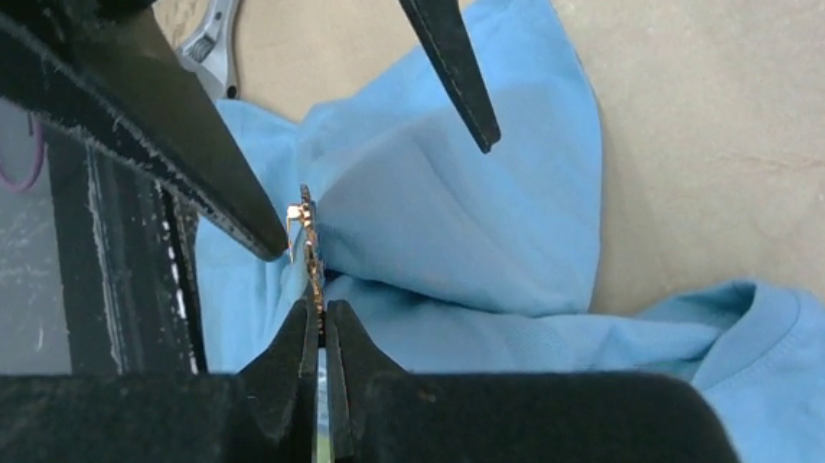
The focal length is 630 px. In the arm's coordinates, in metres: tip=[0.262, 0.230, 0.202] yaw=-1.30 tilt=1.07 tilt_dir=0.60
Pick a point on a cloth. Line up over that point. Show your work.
Cloth: at (812, 378)
Where the gripper would land: (492, 309)
Gap right in the image ~ 0.113 m
Gap up in the image ~ -0.027 m
Image right, in the arm's axes = (cos(yaw), sin(yaw)) = (cos(-1.30), sin(-1.30)) = (0.267, -0.964)
Image up, in the arm's axes = (-sin(yaw), cos(yaw)) = (0.964, 0.267)
Move = gap right * image right + gap up * image up = 0.113 * (0.267, -0.964) + (-0.027) * (0.964, 0.267) = (0.004, -0.116) m
New position = tip + move = (0.262, 0.230) + (0.004, -0.116) = (0.266, 0.114) m
Length of the move = sqrt(0.004**2 + (-0.116)**2) = 0.116 m
Lined up to begin with (within 0.02 m)? 0.116 >= 0.02, so no
